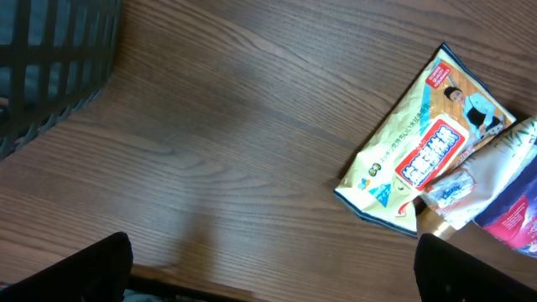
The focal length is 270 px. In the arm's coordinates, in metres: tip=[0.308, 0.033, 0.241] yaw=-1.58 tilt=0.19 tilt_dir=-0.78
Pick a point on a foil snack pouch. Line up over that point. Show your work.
Foil snack pouch: at (448, 117)
Spot straight below the gripper: (242, 114)
Gap right in the image ≈ 0.248 m
Gap up in the image ≈ 0.000 m
Image right, in the arm's axes = (cos(yaw), sin(yaw)) = (cos(-1.58), sin(-1.58)) = (-0.009, -1.000)
Image up, in the arm's axes = (-sin(yaw), cos(yaw)) = (1.000, -0.009)
Move = gap right × image right + gap up × image up = 0.248 × (-0.009, -1.000) + 0.000 × (1.000, -0.009) = (-0.002, -0.248) m
Target = tip + move = (0.308, 0.033) + (-0.002, -0.248) = (0.306, -0.215) m
Distance to move = √((-0.002)² + (-0.248)²) = 0.248 m
Lined up already (within 0.02 m)? 0.248 ≥ 0.02, so no
